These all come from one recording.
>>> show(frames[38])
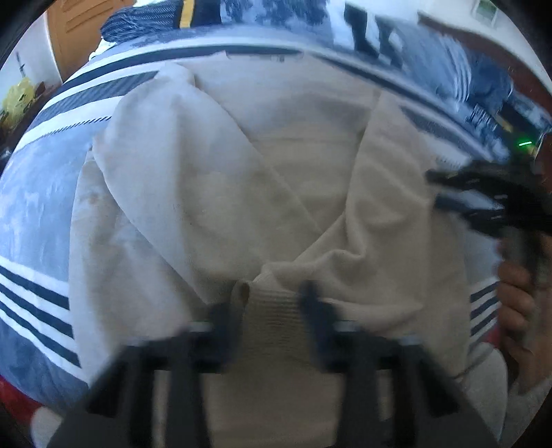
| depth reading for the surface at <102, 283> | 12.3 centimetres |
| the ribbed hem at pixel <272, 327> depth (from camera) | 13.0 centimetres |
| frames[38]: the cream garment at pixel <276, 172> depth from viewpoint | 18.7 centimetres |
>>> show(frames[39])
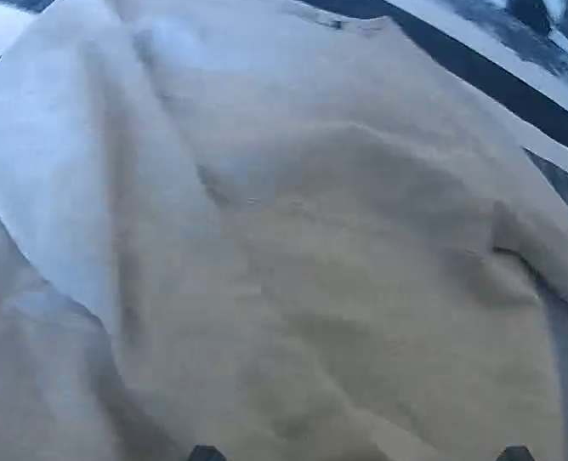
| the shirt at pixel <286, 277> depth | 32.7 centimetres |
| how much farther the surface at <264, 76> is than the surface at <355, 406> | 13.0 centimetres |
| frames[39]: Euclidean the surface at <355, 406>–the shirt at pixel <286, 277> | 9.0 centimetres |
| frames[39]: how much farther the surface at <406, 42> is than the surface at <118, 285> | 25.5 centimetres |
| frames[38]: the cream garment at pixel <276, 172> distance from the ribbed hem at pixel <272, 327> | 13.0 centimetres |
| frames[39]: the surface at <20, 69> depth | 34.1 centimetres |
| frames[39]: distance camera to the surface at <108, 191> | 31.2 centimetres |
